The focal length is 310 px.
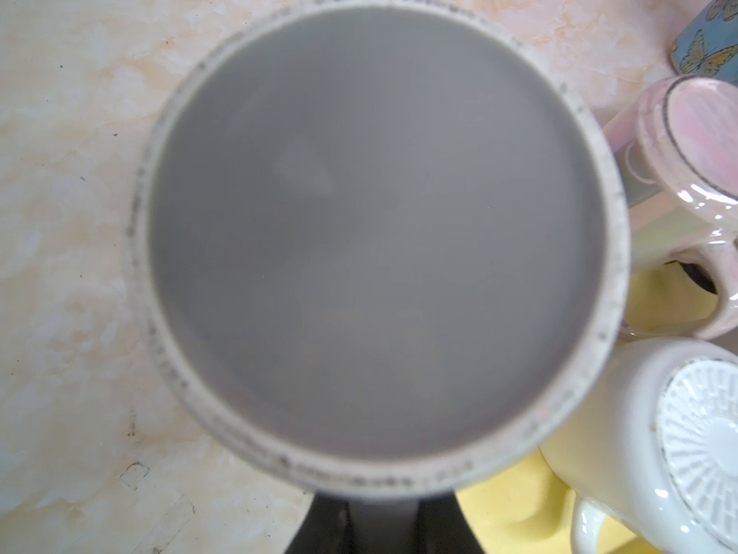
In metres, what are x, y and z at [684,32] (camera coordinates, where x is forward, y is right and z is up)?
(0.315, 0.347, 0.251)

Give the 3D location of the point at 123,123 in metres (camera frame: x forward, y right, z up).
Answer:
(0.250, -0.195, 0.114)

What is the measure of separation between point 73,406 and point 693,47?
1.986 ft

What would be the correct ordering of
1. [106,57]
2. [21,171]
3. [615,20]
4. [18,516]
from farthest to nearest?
[615,20], [106,57], [21,171], [18,516]

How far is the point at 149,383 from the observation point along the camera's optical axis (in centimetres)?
20.3

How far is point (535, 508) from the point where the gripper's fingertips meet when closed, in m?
0.171

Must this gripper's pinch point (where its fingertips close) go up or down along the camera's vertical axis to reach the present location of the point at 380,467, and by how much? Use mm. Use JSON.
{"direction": "up", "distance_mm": 21}

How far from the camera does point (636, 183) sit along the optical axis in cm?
15.1

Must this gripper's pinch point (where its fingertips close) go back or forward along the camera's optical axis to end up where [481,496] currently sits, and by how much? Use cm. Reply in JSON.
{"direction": "forward", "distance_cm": 10.1}

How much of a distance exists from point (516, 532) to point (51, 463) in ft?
0.910

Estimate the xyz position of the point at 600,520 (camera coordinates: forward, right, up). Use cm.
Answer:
(18.0, 13.5, -13.2)

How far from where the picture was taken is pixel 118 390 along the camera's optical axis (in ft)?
0.658

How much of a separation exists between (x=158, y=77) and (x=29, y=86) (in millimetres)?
94

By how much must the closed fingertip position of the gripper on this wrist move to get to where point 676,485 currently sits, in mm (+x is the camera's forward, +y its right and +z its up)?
(29, 123, -32)

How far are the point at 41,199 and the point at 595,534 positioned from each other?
1.357ft

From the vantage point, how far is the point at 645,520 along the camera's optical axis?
0.434ft

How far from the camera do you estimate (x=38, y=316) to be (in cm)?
20.8

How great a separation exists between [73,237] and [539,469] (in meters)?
0.350

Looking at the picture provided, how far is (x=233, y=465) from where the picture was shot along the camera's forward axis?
0.638ft

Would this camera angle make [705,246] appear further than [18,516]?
No

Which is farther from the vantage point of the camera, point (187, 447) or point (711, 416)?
point (187, 447)

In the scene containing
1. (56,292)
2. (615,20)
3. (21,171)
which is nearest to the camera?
(56,292)

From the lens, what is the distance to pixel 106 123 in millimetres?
249

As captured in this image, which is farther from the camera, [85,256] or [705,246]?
[85,256]

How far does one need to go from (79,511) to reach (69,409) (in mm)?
52

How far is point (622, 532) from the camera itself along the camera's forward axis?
198 mm

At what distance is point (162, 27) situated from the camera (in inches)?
10.99
